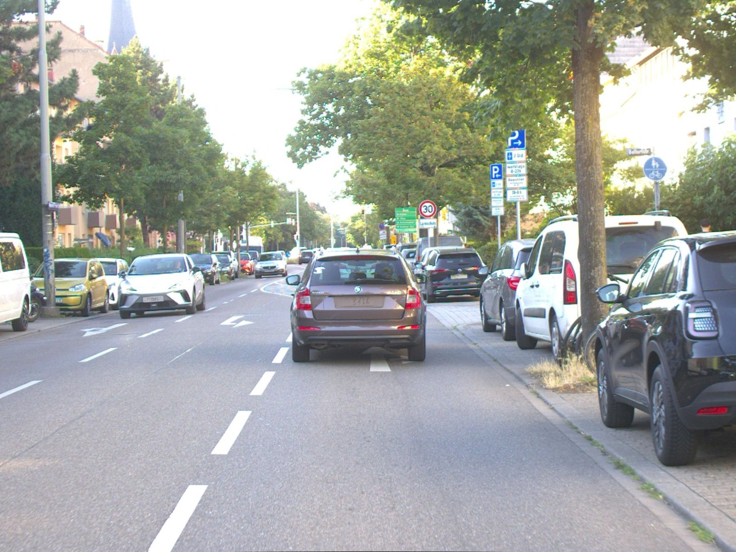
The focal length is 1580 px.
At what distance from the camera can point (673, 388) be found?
10203 millimetres

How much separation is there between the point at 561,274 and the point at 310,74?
143 ft

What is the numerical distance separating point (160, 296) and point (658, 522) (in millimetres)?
29551

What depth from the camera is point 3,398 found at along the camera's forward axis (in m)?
16.5

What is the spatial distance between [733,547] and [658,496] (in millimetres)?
1737

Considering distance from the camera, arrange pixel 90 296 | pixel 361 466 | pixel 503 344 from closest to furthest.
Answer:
pixel 361 466, pixel 503 344, pixel 90 296

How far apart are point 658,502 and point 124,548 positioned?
10.7 ft

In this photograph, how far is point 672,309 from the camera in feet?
33.5

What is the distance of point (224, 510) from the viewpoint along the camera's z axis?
9.15 m

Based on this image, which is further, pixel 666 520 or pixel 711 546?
pixel 666 520

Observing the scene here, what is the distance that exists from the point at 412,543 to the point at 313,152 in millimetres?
55660

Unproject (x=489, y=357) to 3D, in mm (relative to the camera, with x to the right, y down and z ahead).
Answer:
(1625, 1086, 21104)

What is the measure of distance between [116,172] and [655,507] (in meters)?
41.3

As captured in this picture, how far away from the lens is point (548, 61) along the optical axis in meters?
17.7

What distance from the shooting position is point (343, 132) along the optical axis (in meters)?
62.3

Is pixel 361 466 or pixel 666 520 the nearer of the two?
pixel 666 520

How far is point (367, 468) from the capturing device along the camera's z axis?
10.8 metres

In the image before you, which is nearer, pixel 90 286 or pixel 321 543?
pixel 321 543

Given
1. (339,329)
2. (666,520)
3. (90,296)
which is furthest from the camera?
(90,296)

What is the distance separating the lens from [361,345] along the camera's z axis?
19.1 meters

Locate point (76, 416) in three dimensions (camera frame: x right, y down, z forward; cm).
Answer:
(-261, 126, 1414)

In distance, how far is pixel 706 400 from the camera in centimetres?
1001

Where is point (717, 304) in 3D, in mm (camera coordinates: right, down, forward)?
(2210, 178, 9985)
